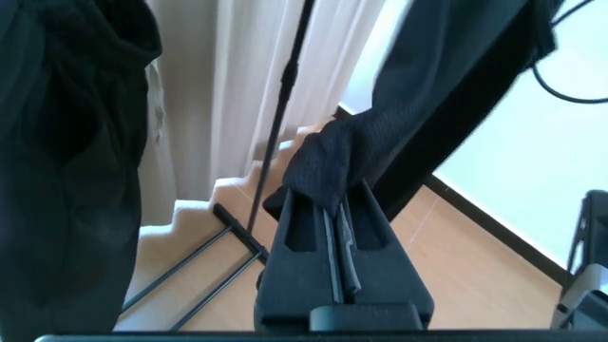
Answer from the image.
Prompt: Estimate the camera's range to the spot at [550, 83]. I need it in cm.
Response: about 118.8 cm

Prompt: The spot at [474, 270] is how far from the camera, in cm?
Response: about 147.9 cm

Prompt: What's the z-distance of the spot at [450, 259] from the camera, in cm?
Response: about 148.6 cm

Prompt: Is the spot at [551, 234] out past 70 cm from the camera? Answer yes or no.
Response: yes

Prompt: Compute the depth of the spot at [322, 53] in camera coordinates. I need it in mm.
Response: about 1315 mm

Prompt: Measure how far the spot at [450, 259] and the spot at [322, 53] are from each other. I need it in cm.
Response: about 113.4 cm

